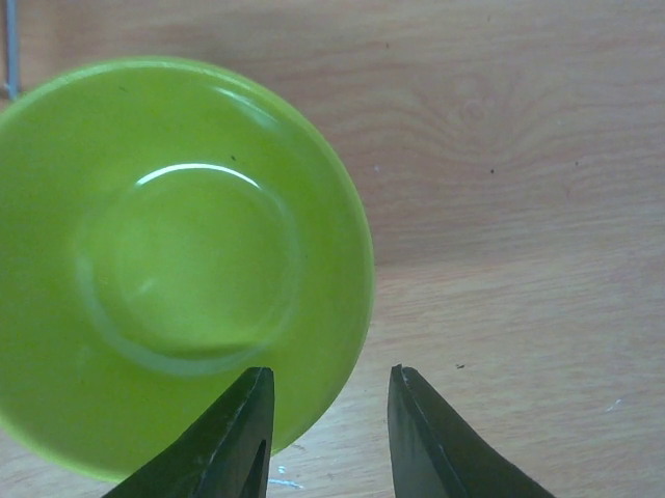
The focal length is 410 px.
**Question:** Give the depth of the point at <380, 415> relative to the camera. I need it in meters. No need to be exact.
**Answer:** Maybe 0.19 meters.

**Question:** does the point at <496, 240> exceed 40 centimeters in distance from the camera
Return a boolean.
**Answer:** false

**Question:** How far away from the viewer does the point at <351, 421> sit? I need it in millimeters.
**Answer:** It's about 185 millimeters away.

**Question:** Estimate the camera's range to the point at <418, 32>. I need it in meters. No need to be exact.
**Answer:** 0.18 meters.

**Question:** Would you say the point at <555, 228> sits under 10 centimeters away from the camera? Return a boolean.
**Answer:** false

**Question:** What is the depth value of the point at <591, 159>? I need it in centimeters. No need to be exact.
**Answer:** Maybe 19 centimeters.

